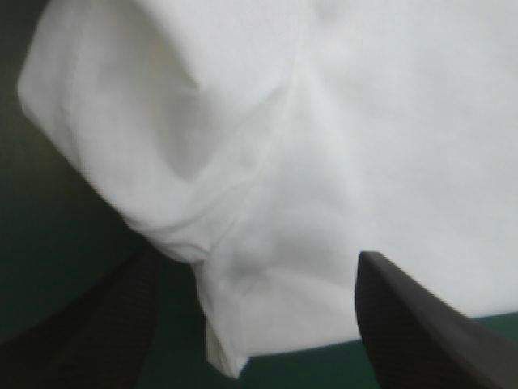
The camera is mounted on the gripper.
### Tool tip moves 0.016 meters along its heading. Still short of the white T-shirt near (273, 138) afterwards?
yes

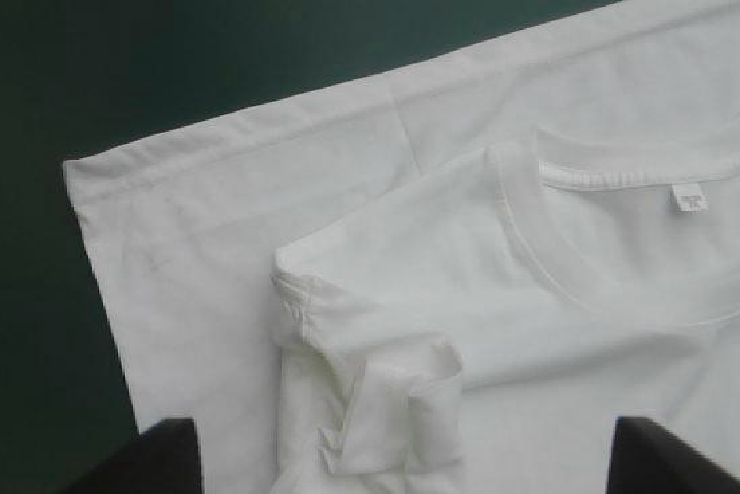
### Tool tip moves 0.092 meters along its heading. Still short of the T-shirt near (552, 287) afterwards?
yes

